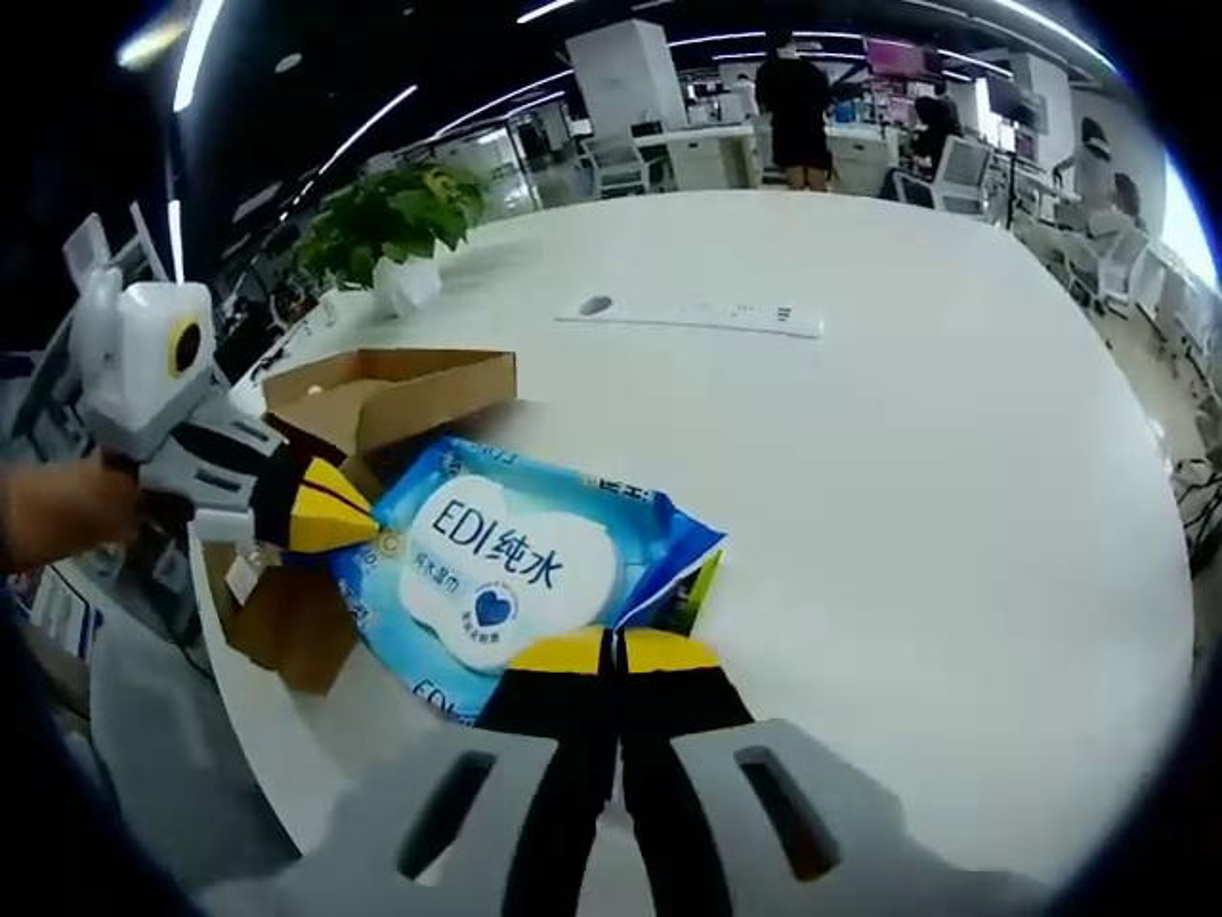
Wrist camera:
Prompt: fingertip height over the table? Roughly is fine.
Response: 7 centimeters.

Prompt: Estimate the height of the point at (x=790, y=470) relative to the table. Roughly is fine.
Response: 0 centimeters.

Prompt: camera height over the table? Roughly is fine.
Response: 20 centimeters.

